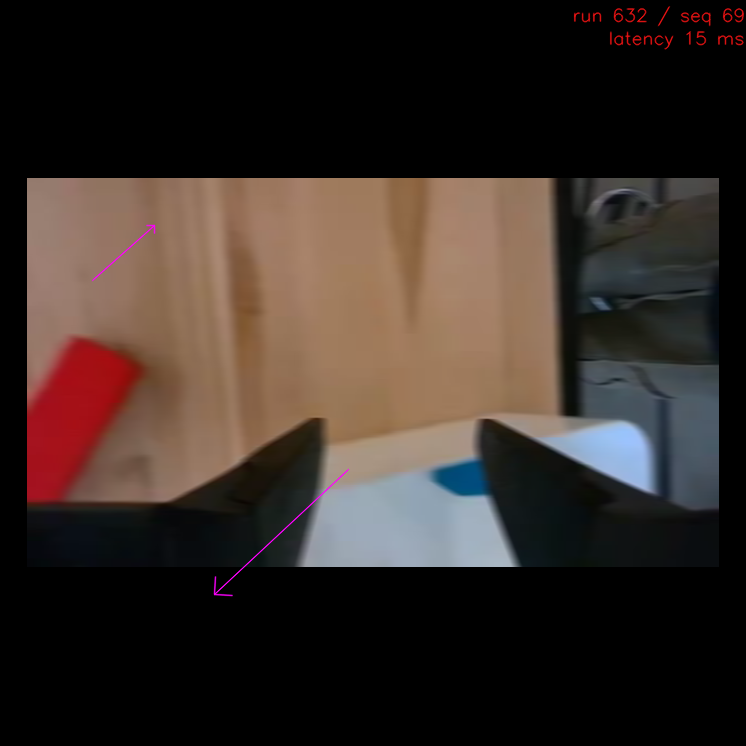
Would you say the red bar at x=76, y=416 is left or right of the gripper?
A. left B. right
A
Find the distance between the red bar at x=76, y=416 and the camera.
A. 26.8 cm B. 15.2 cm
B
